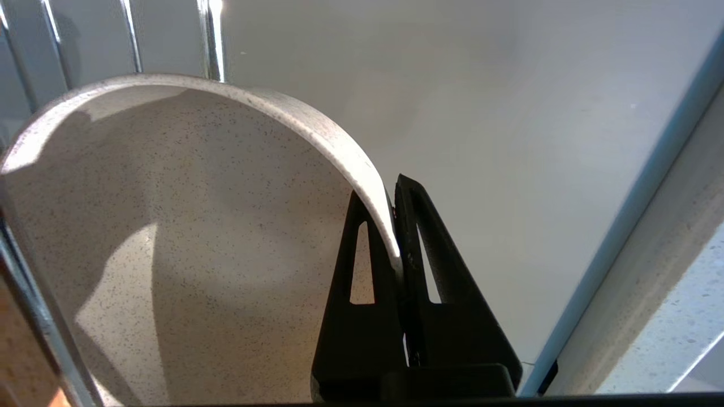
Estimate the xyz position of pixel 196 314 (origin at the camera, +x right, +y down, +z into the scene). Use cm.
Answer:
(-8.0, 5.1, 17.7)

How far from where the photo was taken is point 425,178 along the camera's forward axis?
0.24 meters

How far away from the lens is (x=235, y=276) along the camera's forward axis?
179mm

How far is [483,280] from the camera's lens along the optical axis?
269mm

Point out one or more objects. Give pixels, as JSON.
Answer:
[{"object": "small white bowl", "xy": [186, 225]}]

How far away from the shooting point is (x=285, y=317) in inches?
6.99

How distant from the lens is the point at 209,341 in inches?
6.91

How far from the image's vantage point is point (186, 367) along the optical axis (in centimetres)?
17.0

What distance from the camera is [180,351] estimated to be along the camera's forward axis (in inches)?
6.74

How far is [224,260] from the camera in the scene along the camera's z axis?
0.18 m
